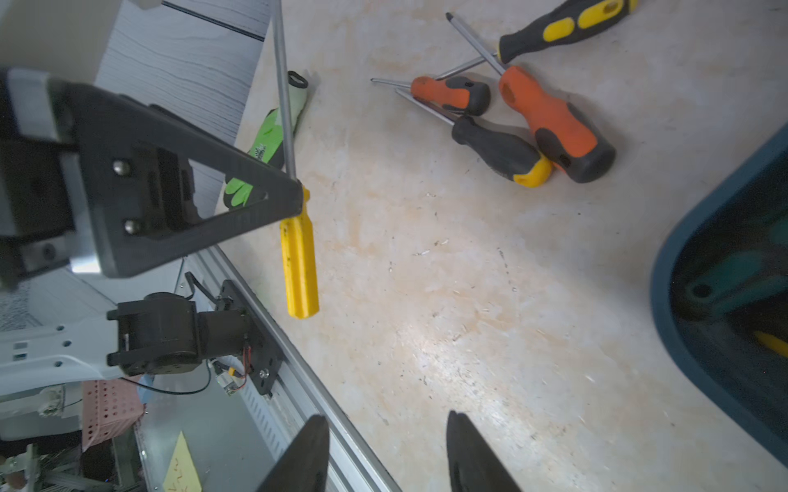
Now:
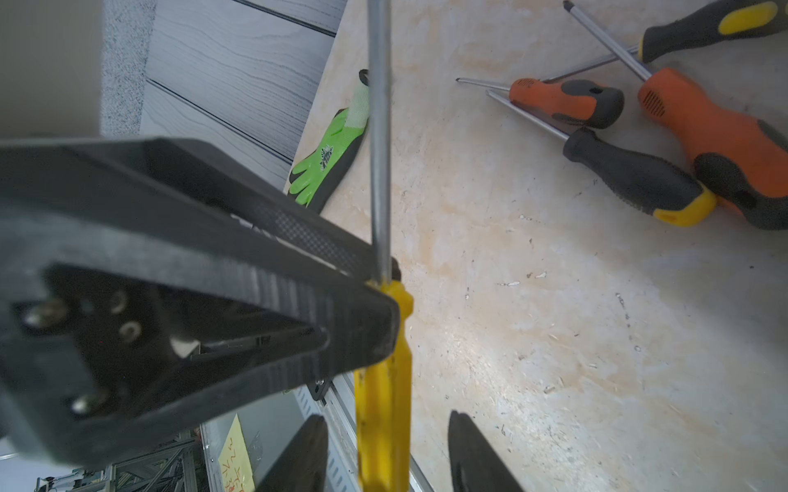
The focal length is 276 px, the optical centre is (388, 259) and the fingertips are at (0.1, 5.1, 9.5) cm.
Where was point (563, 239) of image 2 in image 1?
[459, 209]
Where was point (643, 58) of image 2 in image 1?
[501, 59]
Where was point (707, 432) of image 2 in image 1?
[561, 344]
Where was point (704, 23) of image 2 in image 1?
[535, 32]
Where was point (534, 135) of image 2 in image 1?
[432, 124]
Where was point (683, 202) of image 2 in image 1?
[528, 167]
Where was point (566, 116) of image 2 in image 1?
[451, 106]
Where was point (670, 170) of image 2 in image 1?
[520, 144]
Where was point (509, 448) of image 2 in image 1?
[430, 395]
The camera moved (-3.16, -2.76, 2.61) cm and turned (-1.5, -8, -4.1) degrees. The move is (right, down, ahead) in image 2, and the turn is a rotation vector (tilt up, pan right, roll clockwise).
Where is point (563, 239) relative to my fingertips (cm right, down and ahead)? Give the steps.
In image 1: (459, 209)
Lens distortion: small
Corrected for the turn = (459, 209) rotated by (1.5, 8, 4.1) degrees = (506, 206)
Parallax in x = 506 - 563 = -57 px
Pixels from centre = 506 - 388 = 118 px
Depth = (focal length * move right - pixels from centre * move ahead) / parallax = (276 * (-3.16) - 118 * 2.61) / (-57) = (-872.16 - 307.98) / (-57) = -1180.14 / (-57) = 20.7 cm
Right of the camera = (x - centre x) * depth / focal length = (563 - 388) * 20.7 / 276 = 13.1 cm
Down from the camera = (y - centre y) * depth / focal length = (239 - 259) * 20.7 / 276 = -1.5 cm
Offset = (right, down, depth) - fingertips = (13.1, -1.5, 20.7) - (0.1, 5.1, 9.5) = (13.0, -6.6, 11.2) cm
Would closing now pinch that exact spot? no
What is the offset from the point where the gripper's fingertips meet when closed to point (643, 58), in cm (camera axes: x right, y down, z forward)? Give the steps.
In image 1: (501, 59)
Lens distortion: small
Corrected for the turn = (501, 59) rotated by (1.5, 8, 4.1) degrees = (568, 43)
Parallax in x = 568 - 643 = -75 px
Pixels from centre = 568 - 388 = 180 px
Depth = (focal length * move right - pixels from centre * move ahead) / parallax = (276 * (-3.16) - 180 * 2.61) / (-75) = (-872.16 - 469.8) / (-75) = -1341.96 / (-75) = 17.9 cm
Right of the camera: about 16.5 cm
Down from the camera: about -12.3 cm
Offset = (right, down, depth) - fingertips = (16.5, -12.3, 17.9) - (0.1, 5.1, 9.5) = (16.4, -17.4, 8.4) cm
Would closing now pinch that exact spot? no
